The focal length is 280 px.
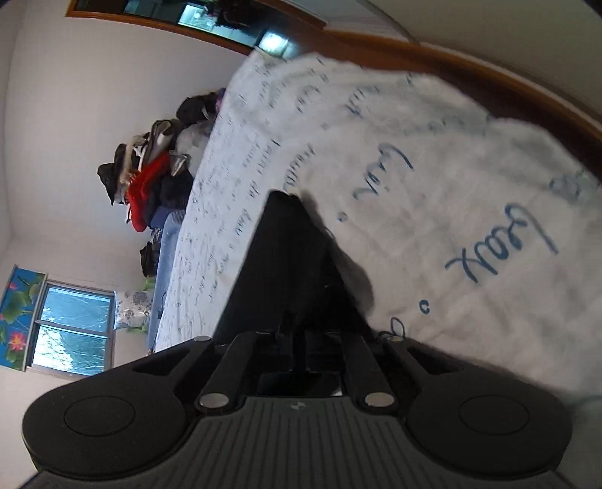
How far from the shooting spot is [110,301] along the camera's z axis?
8.698 feet

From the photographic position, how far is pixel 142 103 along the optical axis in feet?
6.390

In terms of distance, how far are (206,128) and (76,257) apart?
2.350 meters

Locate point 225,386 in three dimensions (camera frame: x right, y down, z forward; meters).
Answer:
(-0.018, 0.031, 0.060)

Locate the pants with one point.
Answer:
[286,263]

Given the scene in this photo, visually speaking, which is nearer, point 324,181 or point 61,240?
point 324,181

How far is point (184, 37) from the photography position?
1677mm

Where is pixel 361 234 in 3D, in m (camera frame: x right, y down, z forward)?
(0.031, -0.011, 0.145)

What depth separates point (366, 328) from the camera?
133 millimetres

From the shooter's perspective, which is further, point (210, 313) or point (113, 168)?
point (113, 168)

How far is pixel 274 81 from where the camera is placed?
302 millimetres

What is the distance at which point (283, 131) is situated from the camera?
0.247 metres

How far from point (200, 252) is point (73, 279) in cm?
321.9

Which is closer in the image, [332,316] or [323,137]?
[332,316]

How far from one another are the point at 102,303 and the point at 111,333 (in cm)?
39.5

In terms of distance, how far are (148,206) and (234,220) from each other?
2021 mm

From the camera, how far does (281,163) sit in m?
0.236

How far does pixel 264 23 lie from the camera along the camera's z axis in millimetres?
2533
